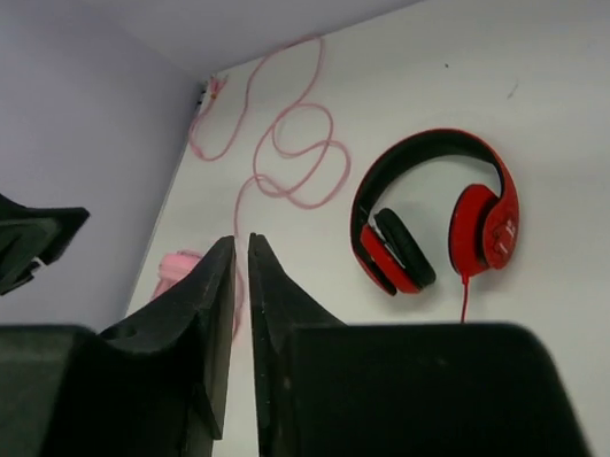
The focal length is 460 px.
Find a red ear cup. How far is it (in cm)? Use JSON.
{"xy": [477, 201], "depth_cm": 39.3}
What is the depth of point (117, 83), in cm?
94.5
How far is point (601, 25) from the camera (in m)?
0.456
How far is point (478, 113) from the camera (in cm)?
51.3
